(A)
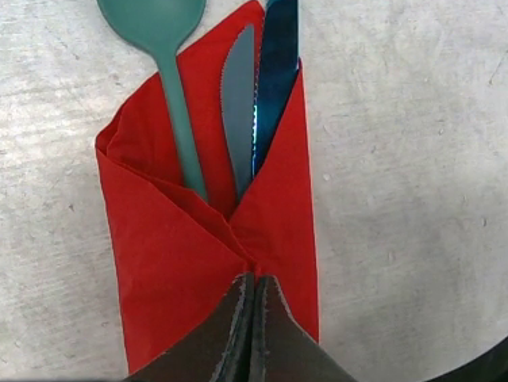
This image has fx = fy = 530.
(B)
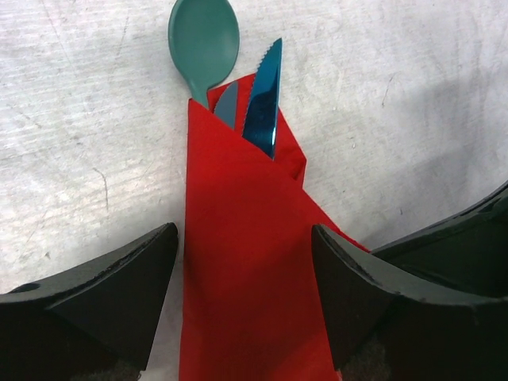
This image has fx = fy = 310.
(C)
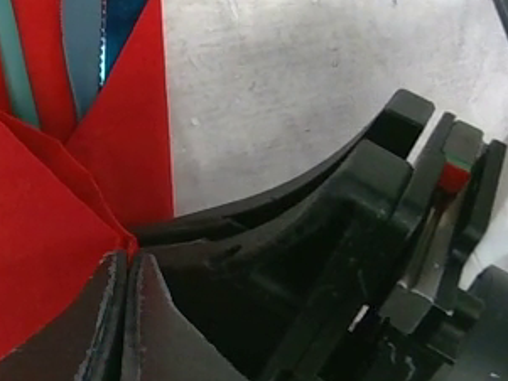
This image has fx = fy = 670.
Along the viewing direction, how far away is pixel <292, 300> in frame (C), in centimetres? The picture puts pixel <292, 300> in frame (C) at a depth of 15.0 centimeters.
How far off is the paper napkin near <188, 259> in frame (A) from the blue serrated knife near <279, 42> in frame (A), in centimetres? The Euclidean distance from the blue serrated knife near <279, 42> in frame (A) to the paper napkin near <188, 259> in frame (A) measures 10.4 centimeters.
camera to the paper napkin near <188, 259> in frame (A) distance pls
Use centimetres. From where the picture was taken, the paper napkin near <188, 259> in frame (A) is about 17.7 centimeters away.
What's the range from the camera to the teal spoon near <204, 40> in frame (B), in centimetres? From where the picture was taken, the teal spoon near <204, 40> in frame (B) is about 15.4 centimeters away.
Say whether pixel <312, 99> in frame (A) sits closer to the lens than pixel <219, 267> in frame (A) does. no
